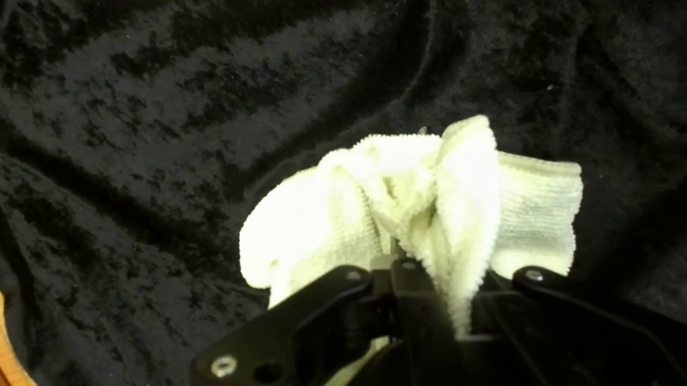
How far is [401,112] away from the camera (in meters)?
0.198

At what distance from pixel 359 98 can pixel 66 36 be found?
0.180 metres

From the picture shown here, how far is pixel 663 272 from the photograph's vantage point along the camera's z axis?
186mm

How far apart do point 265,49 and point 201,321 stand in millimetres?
165

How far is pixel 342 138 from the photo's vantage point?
0.678 ft

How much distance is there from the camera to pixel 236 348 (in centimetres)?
8.9

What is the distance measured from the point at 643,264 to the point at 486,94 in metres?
0.110

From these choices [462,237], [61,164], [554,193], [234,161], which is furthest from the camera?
[61,164]

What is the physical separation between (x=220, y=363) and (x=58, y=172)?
22.8cm

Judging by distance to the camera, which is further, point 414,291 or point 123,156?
point 123,156

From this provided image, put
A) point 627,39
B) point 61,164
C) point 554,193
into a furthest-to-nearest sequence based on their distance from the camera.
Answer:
point 61,164 > point 627,39 > point 554,193

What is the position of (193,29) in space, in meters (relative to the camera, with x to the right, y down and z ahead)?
(-0.084, -0.091, 0.217)

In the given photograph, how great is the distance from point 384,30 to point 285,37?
0.052 m

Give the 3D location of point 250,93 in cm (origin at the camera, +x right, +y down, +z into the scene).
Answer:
(-5.2, -5.6, 21.5)

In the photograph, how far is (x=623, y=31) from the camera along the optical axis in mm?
176

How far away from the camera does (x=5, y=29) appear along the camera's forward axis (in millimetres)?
240

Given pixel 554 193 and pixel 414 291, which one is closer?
pixel 414 291

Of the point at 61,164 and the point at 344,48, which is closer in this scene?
the point at 344,48

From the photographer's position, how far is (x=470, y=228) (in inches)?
4.98

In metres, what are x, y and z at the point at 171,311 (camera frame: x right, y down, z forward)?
(-0.108, 0.072, 0.244)

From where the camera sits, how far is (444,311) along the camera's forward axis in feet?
0.320

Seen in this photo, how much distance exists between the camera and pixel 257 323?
0.098m

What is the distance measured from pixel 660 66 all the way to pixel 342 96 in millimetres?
145
